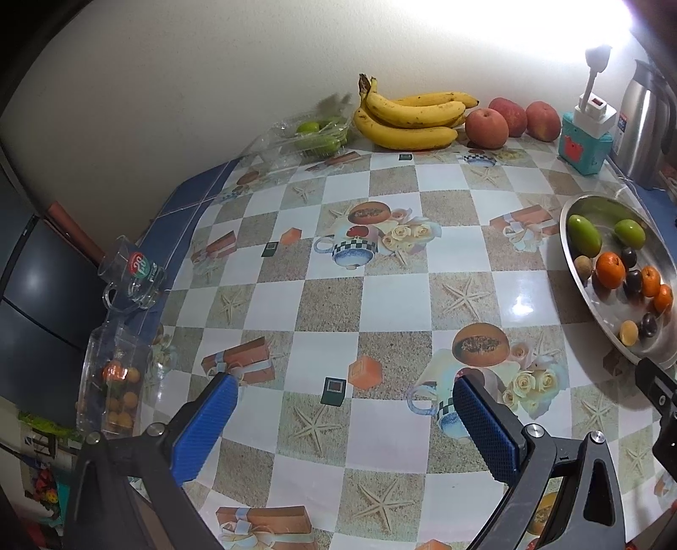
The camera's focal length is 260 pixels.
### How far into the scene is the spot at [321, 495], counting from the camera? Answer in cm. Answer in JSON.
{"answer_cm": 17.3}

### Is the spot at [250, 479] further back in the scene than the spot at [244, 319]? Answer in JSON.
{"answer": false}

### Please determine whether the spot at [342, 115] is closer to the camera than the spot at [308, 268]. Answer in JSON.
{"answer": false}

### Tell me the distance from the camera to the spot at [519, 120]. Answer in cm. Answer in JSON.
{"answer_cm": 29.0}

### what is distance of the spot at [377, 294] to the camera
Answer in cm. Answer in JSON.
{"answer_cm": 25.5}

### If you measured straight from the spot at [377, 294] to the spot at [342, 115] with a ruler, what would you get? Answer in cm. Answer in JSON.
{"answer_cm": 39.5}

